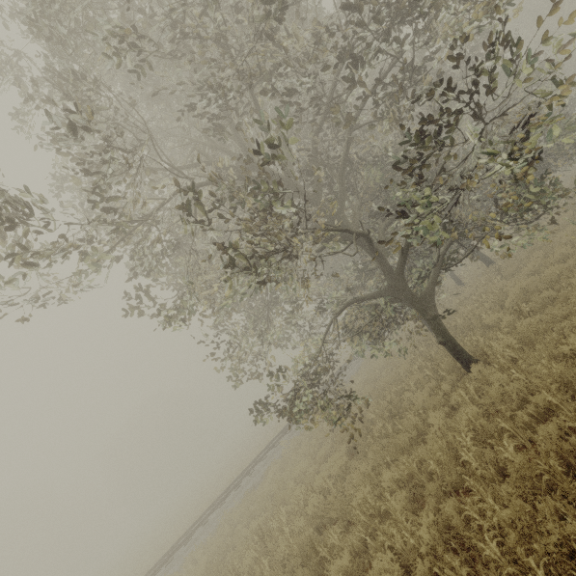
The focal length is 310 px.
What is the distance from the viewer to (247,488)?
16653 mm

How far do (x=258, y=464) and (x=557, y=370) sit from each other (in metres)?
17.6

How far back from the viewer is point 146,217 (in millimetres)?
7617

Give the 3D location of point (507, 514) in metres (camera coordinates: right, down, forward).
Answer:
(2.87, 2.97, 3.97)

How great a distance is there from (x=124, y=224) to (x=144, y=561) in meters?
27.6

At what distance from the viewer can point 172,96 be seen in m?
10.4

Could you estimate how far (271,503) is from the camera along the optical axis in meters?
12.2

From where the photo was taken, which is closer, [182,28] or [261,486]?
[182,28]

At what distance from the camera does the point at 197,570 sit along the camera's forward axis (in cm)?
1239

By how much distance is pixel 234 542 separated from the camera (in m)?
11.8

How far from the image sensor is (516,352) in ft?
23.5

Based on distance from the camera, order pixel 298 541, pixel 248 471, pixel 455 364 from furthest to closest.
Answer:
1. pixel 248 471
2. pixel 455 364
3. pixel 298 541

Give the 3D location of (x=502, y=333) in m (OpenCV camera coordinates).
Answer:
(5.83, 1.23, 8.27)

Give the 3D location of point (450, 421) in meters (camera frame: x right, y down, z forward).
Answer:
(3.78, 3.10, 7.10)

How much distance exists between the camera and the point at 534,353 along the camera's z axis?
21.4ft

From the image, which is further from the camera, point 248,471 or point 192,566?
point 248,471

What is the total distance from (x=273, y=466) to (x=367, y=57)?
17.0m

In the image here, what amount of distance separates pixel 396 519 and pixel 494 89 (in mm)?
7580

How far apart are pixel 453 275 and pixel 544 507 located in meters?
17.0

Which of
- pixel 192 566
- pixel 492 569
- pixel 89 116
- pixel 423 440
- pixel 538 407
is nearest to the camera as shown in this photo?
pixel 492 569

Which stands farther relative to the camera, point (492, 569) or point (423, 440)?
point (423, 440)
